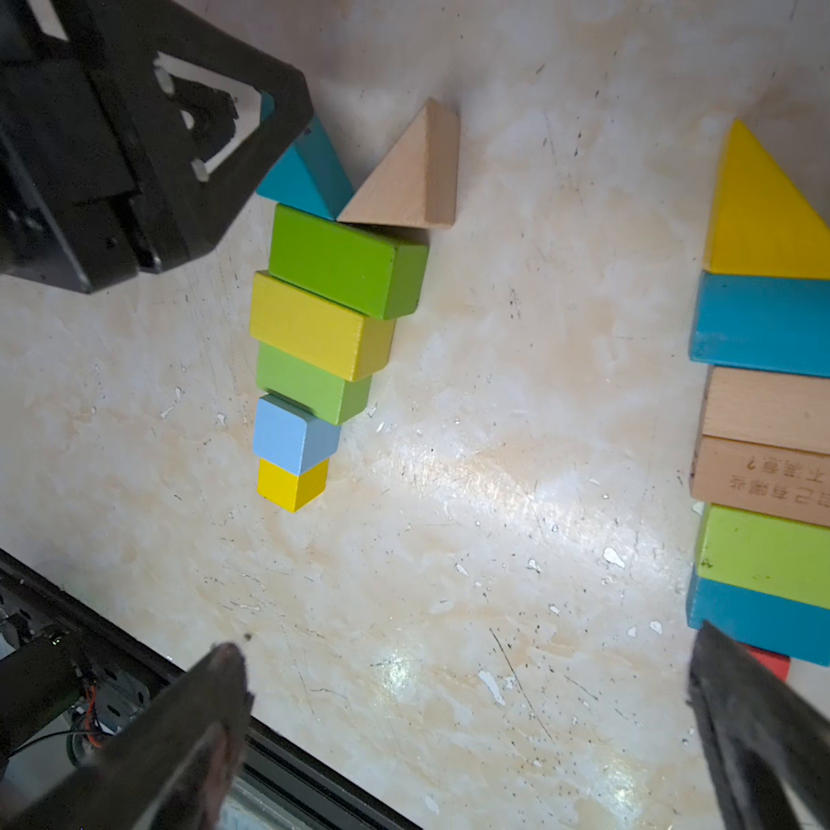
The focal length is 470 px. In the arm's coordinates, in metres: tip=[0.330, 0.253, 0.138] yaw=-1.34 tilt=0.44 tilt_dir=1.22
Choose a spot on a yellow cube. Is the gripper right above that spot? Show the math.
Yellow cube: at (321, 333)
Where the gripper would land: (576, 461)
Error right in the image ≈ -0.108 m
Error up in the image ≈ 0.052 m
Image right, in the arm's axes = (cos(yaw), sin(yaw)) = (cos(-1.34), sin(-1.34)) = (0.229, -0.973)
Image up, in the arm's axes = (-sin(yaw), cos(yaw)) = (0.973, 0.229)
Move = error right × image right + error up × image up = -0.108 × (0.229, -0.973) + 0.052 × (0.973, 0.229) = (0.026, 0.117) m
New position = tip + move = (0.330, 0.253) + (0.026, 0.117) = (0.356, 0.370) m
Length of the move = √(0.026² + 0.117²) = 0.120 m
Lined up (within 0.02 m)? 0.120 ≥ 0.02, so no
